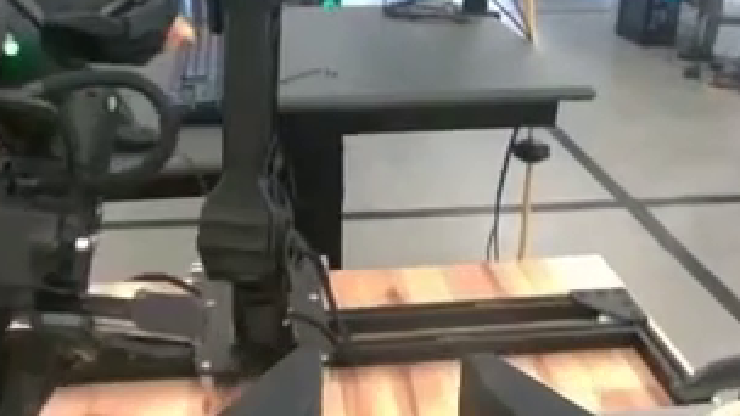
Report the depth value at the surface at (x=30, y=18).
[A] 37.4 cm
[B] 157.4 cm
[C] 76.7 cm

[A]

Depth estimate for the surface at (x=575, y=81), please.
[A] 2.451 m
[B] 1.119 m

[B]

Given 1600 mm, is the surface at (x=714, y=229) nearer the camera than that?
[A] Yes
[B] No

[B]

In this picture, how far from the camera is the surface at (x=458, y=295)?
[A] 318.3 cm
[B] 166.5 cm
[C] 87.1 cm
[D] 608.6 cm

[C]

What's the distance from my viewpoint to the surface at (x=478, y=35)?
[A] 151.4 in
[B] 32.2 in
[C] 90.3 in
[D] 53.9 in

[D]

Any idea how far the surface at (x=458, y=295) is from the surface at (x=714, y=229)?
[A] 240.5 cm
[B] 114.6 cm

[A]

